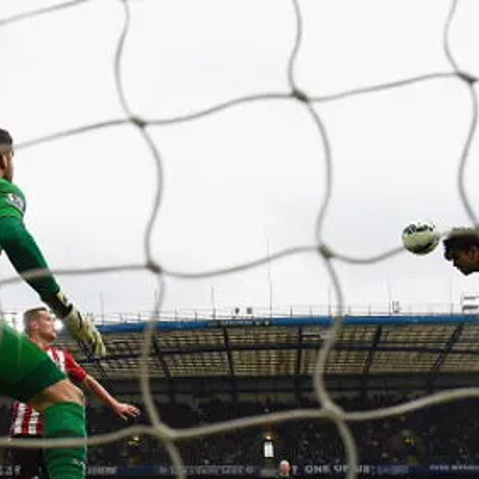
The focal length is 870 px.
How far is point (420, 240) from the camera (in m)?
4.738
